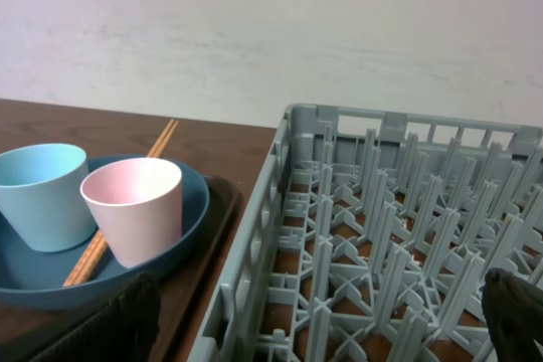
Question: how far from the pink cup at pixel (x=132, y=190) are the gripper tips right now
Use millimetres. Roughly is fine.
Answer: Roughly 272 millimetres.

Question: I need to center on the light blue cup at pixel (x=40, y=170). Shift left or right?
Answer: Should be left.

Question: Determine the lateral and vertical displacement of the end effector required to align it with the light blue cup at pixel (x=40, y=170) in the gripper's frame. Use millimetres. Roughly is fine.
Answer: The alignment correction needed for the light blue cup at pixel (x=40, y=170) in gripper coordinates is 264 millimetres to the left and 50 millimetres down.

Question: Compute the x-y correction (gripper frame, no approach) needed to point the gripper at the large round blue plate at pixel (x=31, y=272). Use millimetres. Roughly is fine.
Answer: Go 250 millimetres to the left and 122 millimetres down.

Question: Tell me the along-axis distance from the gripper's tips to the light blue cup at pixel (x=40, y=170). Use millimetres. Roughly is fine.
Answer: Still 212 millimetres.

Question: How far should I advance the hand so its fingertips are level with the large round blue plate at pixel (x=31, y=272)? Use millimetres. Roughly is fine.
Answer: Approximately 152 millimetres.

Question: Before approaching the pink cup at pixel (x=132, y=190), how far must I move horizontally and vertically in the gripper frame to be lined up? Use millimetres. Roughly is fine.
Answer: To center the pink cup at pixel (x=132, y=190) on the tool axis, the gripper moves 172 millimetres to the left and 65 millimetres down.

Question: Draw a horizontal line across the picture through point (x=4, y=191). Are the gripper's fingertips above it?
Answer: No.

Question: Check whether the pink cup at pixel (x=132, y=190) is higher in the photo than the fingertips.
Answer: Yes.

